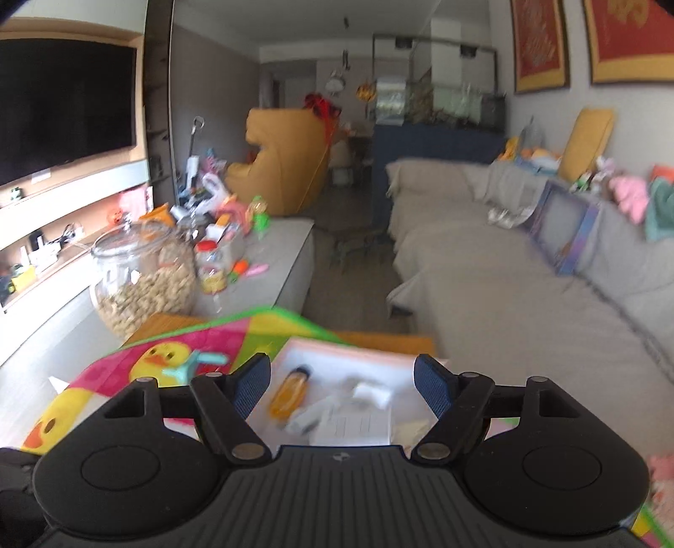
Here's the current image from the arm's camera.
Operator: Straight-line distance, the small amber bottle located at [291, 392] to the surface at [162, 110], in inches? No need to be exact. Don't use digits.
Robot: one hundred twenty-three inches
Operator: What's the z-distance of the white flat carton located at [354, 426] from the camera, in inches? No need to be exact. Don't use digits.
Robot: eleven inches
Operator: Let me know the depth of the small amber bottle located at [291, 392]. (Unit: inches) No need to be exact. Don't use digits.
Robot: fourteen inches
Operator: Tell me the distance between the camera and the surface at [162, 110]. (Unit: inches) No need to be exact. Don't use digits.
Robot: ninety-one inches
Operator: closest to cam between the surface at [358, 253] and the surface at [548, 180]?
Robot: the surface at [548, 180]
